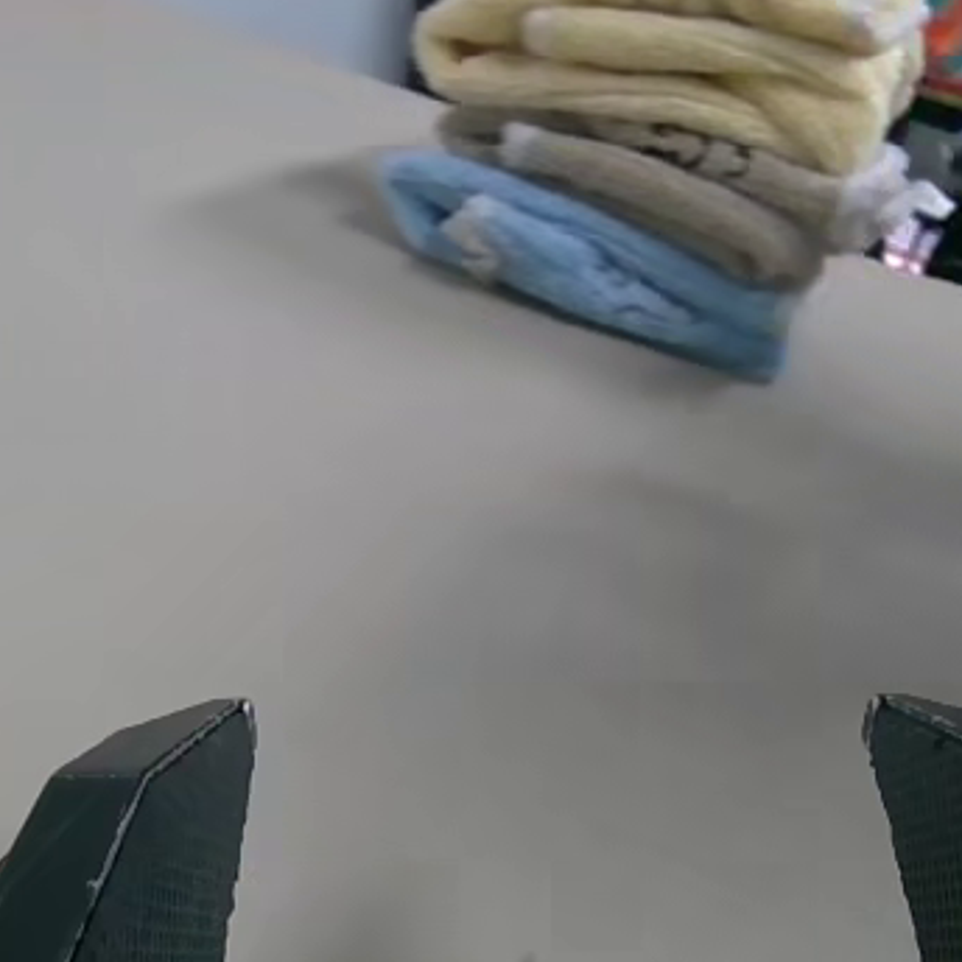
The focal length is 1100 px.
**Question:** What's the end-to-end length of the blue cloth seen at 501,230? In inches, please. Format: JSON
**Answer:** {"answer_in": 6.5}

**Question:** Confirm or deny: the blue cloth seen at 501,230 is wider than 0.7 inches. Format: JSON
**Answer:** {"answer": true}

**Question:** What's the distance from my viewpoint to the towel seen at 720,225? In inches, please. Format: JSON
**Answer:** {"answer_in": 15.0}

